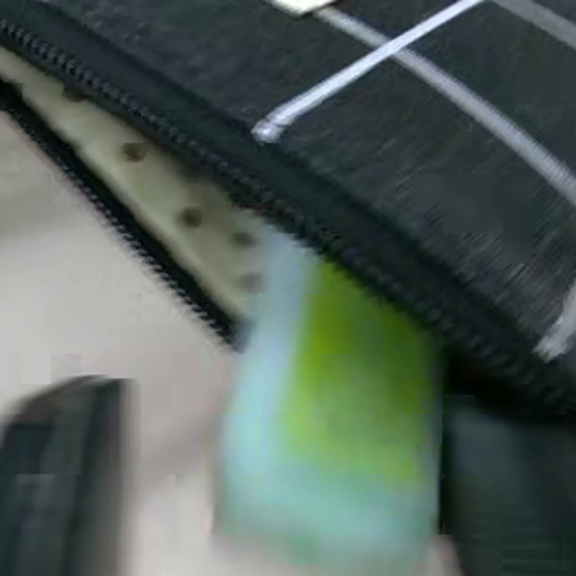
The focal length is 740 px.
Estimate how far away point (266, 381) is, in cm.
9.0
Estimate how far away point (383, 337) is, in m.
0.09
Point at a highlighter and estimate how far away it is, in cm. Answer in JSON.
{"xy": [334, 418], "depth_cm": 8.4}
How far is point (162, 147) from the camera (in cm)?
9.7
